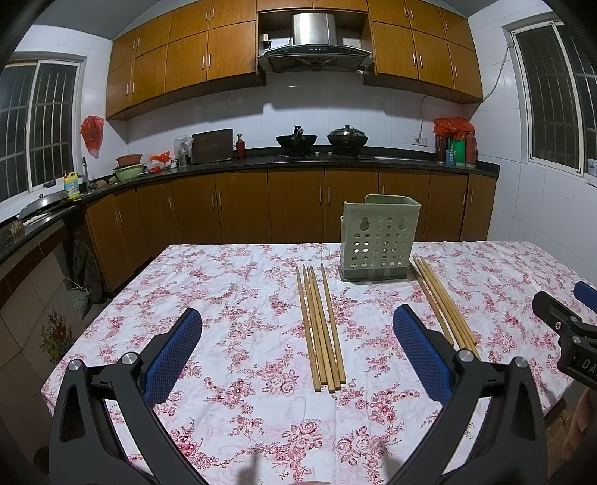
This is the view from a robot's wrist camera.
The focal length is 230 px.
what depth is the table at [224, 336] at 28.3 centimetres
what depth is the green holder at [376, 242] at 37.5 centimetres
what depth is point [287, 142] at 158.2 centimetres
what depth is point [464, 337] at 24.0 centimetres
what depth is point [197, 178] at 149.5 centimetres
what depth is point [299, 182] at 150.2 centimetres
